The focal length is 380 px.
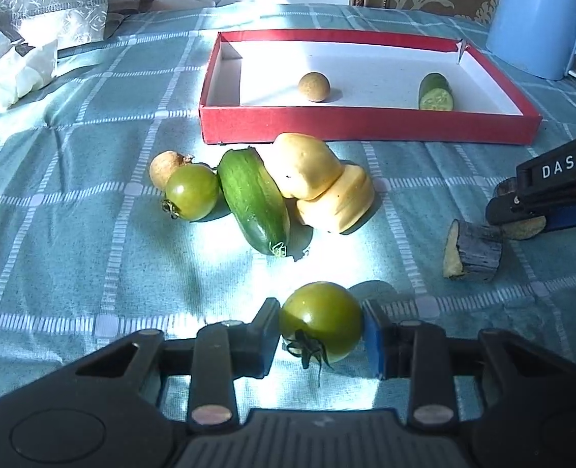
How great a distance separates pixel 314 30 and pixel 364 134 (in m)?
0.190

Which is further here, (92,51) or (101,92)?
(92,51)

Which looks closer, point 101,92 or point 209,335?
point 209,335

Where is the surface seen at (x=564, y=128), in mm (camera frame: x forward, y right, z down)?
(346, 322, -121)

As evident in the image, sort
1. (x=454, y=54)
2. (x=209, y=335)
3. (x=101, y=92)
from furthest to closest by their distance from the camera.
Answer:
(x=454, y=54) > (x=101, y=92) > (x=209, y=335)

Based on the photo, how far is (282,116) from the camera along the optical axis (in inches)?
10.72

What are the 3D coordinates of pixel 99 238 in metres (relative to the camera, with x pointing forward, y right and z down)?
(0.222, -0.120, 0.004)

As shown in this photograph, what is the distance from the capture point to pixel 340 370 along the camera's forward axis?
0.176 meters

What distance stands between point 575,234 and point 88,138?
16.47 inches

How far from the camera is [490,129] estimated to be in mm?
294

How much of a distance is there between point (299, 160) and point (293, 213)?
0.124 feet

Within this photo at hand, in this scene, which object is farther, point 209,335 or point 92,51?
point 92,51

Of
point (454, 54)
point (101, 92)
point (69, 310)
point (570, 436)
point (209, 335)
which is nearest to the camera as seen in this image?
point (570, 436)

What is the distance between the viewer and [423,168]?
0.280 metres

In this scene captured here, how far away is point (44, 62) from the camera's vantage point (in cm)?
34.8

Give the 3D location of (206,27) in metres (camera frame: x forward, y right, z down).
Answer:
(0.479, -0.123, -0.294)

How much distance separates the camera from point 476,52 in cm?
38.4

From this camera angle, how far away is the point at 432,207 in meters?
0.254

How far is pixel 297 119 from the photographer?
27.6cm

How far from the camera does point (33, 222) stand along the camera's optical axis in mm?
234

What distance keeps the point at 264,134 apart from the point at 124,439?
25.8 centimetres

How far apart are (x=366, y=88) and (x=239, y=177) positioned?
0.206 meters
